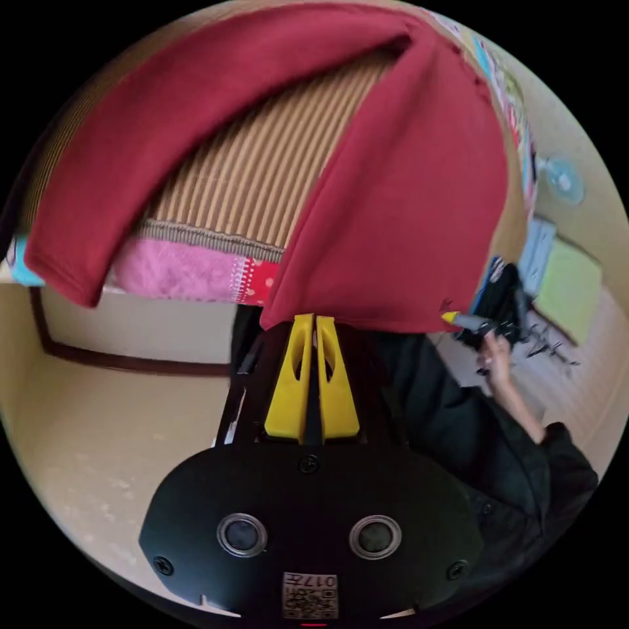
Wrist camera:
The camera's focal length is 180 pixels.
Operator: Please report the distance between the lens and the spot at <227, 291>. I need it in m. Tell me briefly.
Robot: The range from the camera to the spot at <227, 291> is 0.230 meters.
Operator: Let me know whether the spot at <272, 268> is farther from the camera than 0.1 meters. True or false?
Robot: True
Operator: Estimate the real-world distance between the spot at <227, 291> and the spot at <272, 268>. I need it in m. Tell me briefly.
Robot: Straight-line distance, the spot at <227, 291> to the spot at <272, 268>: 0.069 meters.
